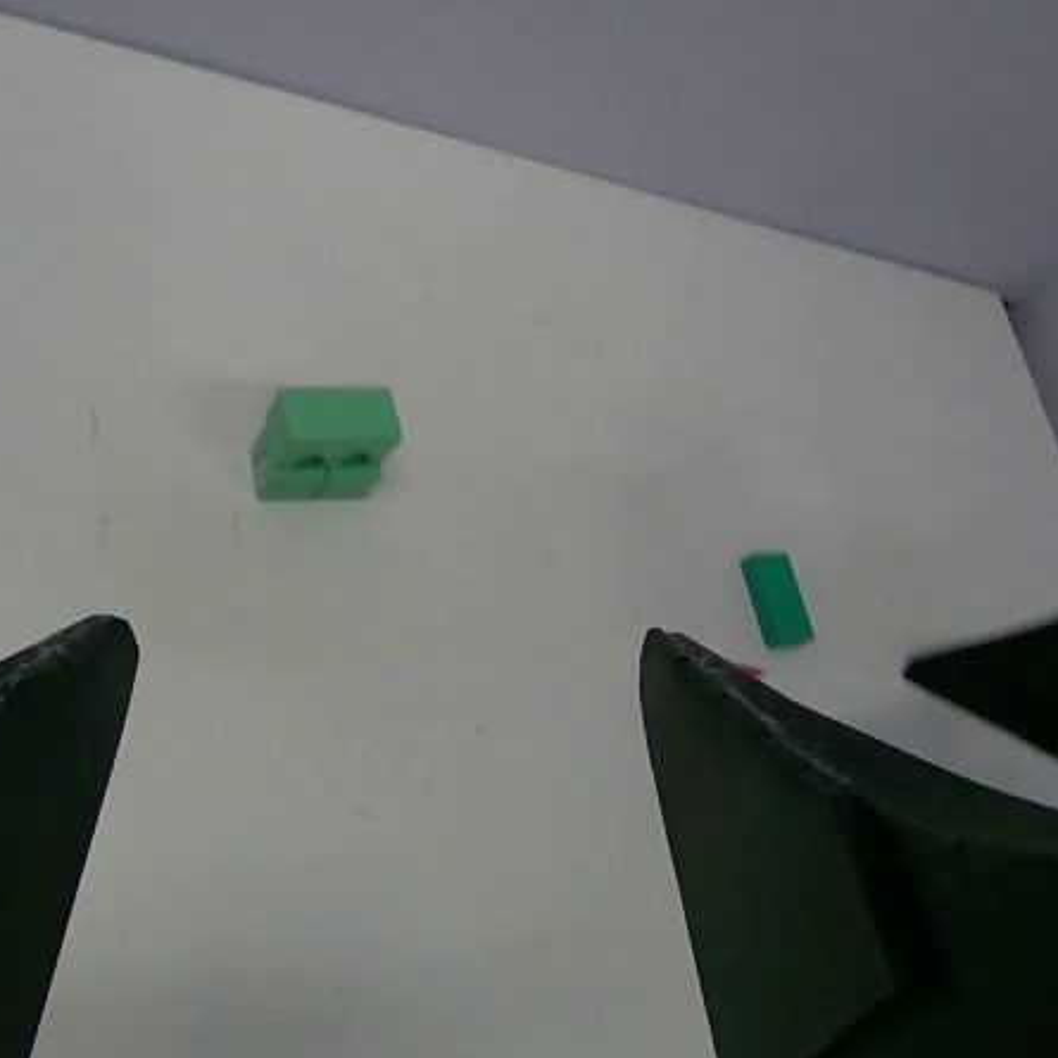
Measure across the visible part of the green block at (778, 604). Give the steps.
True span ≈ 5.8 cm
Endpoints: (763, 555), (791, 644)
Apparent span = √((791 − 763)² + (644 − 555)²) = 93 px
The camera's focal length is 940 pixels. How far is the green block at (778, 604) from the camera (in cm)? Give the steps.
Depth = focal length × true span ÷ apparent span = 940 × 5.8 ÷ 93 = 58.6 cm
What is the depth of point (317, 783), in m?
0.439
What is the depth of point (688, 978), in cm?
47.6
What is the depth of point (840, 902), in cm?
7.8
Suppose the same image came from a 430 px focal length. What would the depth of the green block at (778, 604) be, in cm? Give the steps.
Depth = focal length × true span ÷ apparent span = 430 × 5.8 ÷ 93 = 26.8 cm
